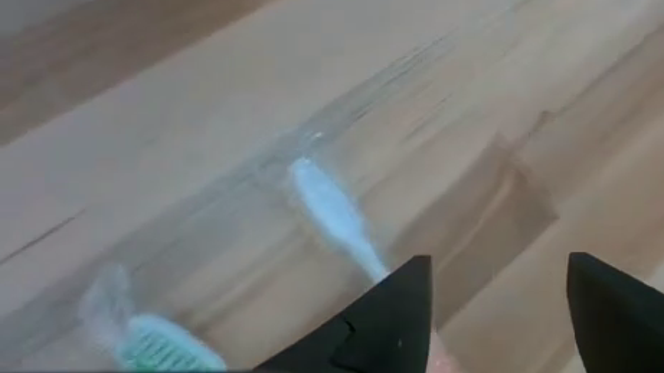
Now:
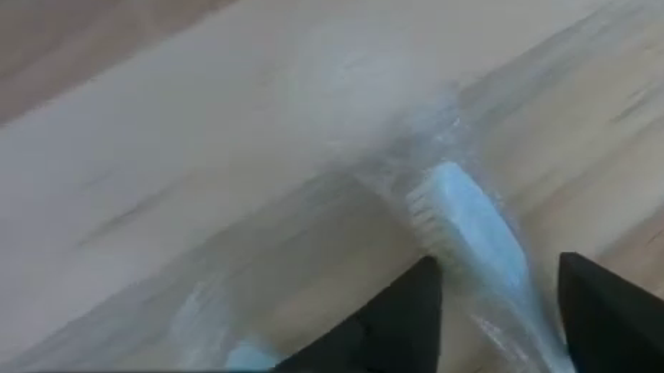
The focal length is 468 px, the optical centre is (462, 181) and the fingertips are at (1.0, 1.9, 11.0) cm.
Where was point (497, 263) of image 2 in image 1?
[345, 227]
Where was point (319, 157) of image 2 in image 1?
[215, 168]
